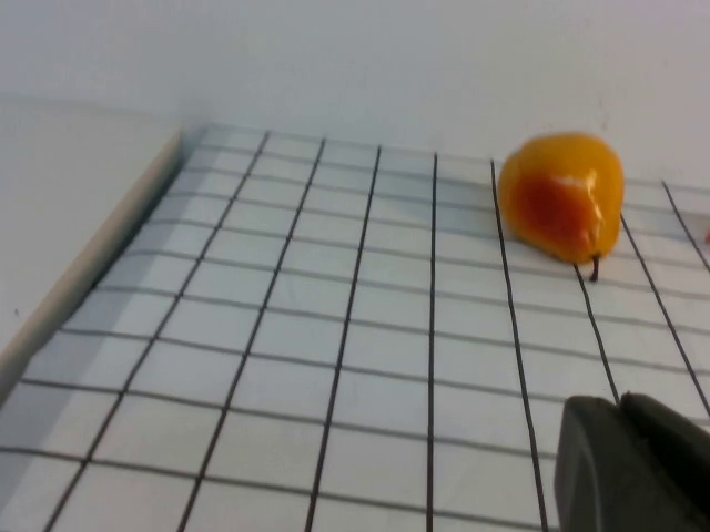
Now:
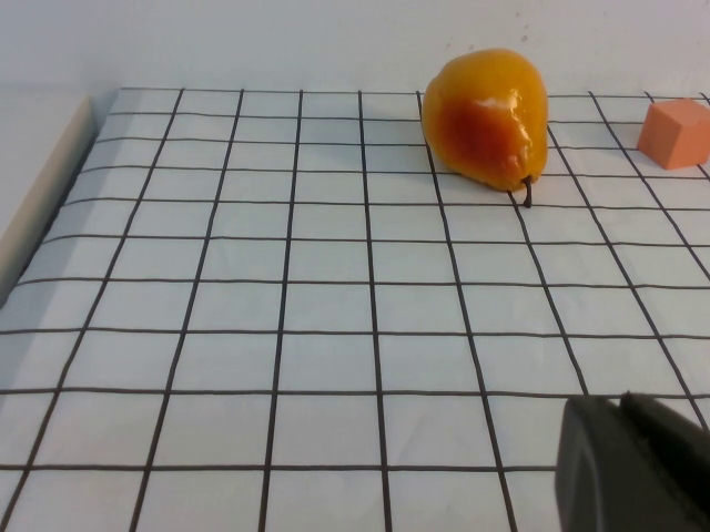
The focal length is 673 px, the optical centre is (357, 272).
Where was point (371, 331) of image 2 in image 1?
[426, 379]
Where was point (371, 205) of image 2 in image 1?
[437, 260]
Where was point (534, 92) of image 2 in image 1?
[612, 175]
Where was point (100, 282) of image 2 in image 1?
[173, 297]
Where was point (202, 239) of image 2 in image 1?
[272, 271]
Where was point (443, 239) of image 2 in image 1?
[505, 301]
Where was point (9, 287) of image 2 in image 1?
[85, 291]
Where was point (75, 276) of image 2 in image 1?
[151, 289]
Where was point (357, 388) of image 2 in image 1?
[408, 431]
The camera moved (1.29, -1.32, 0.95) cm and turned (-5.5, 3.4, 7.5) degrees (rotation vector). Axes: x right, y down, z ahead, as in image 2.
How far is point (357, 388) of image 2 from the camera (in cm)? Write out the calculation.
Match in image 1: (408, 431)
Lens distortion: small
Without the rotation = (408, 431) rotated by (5.5, -3.4, -7.5) degrees = (383, 359)
Disparity in y = 359 - 388 = -29 px
Pixels from centre = 359 - 272 = 87 px
Depth = (focal length * move down - pixels from centre * move ahead) / disparity = (673 * (-1.32) - 87 * 0.95) / (-29) = (-888.36 - 82.65) / (-29) = -971.01 / (-29) = 33.5 cm
